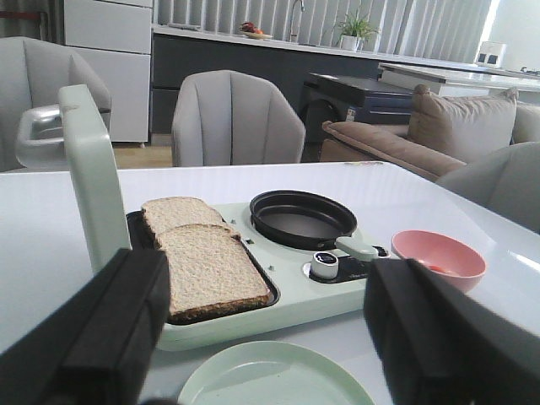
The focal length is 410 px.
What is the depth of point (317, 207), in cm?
69.8
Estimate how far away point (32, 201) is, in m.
0.716
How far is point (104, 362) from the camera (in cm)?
7.0
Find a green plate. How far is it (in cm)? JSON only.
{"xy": [270, 380], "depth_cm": 42.1}
